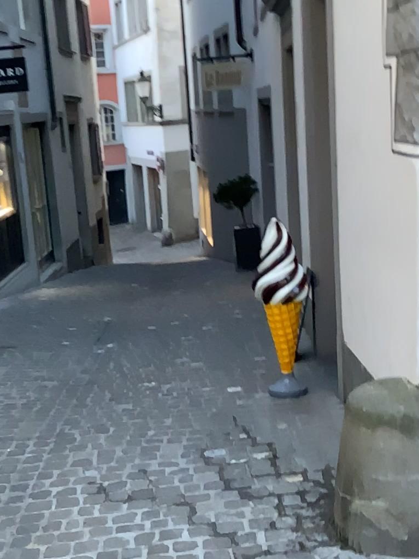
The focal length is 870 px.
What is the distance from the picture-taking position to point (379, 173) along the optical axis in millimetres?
3204

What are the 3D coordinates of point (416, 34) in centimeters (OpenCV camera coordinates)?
(61, -72, 262)

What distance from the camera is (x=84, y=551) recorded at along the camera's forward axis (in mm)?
2895

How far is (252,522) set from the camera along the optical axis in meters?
2.97

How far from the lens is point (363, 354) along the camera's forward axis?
3.76 m

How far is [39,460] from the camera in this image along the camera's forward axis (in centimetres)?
378

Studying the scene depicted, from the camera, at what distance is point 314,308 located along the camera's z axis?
4.84 m

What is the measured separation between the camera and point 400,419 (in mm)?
2652

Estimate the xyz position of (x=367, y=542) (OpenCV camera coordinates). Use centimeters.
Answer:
(48, 80, 268)

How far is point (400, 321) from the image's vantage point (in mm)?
2854

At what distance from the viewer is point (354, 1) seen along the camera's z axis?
3163 millimetres

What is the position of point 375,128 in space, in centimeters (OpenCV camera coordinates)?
(61, -55, 325)
